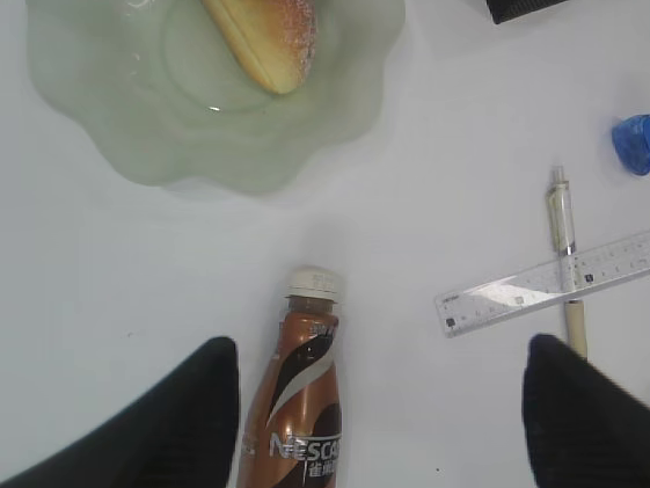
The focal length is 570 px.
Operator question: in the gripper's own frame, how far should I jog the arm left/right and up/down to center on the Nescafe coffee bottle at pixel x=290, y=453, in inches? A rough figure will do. Left by 2 in; down by 6 in
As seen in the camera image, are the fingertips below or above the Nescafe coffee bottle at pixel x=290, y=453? Above
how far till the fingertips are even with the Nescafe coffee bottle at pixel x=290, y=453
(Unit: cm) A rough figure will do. Approximately 15 cm
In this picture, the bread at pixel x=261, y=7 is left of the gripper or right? Left
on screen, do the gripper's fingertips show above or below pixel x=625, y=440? Above
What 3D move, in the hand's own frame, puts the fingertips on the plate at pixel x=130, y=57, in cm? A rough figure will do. Left by 16 cm; up by 4 cm; forward by 28 cm
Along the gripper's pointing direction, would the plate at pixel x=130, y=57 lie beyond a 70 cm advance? Nope
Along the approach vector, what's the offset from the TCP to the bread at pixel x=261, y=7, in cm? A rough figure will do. Approximately 26 cm
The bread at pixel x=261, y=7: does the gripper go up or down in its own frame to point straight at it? Up
